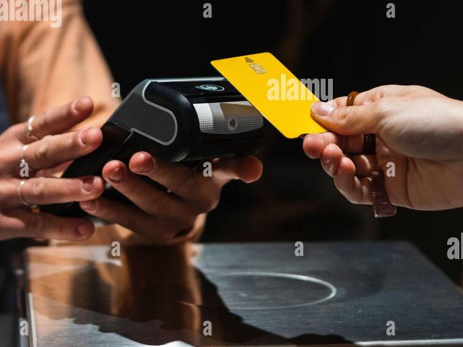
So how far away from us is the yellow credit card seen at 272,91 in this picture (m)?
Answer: Approx. 0.889 m
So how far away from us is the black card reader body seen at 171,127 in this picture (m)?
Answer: Approx. 0.866 m
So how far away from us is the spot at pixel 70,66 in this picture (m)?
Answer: Approx. 1.309 m
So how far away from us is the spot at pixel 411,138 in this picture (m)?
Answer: Approx. 0.866 m
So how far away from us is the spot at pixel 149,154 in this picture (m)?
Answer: Approx. 0.900 m
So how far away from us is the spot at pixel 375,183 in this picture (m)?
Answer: Approx. 0.933 m
